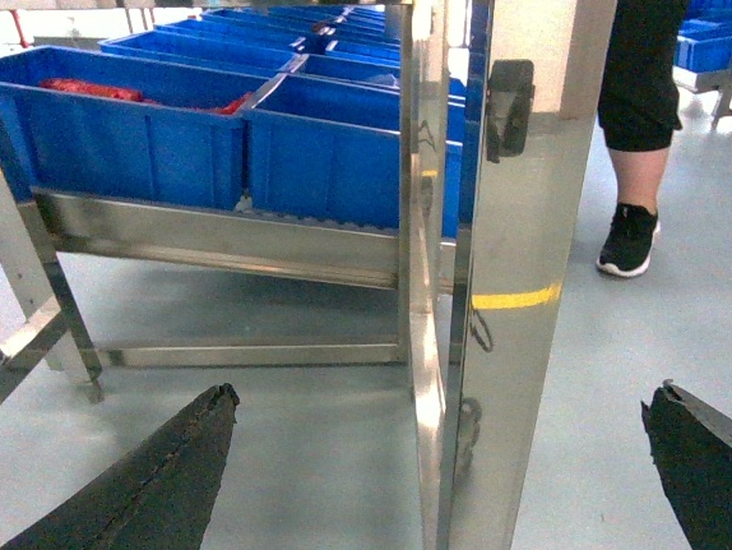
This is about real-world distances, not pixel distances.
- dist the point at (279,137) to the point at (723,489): 828 mm
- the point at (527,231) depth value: 191 mm
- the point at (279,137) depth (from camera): 839 mm
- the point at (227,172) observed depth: 872 mm
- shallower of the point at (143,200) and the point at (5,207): the point at (5,207)
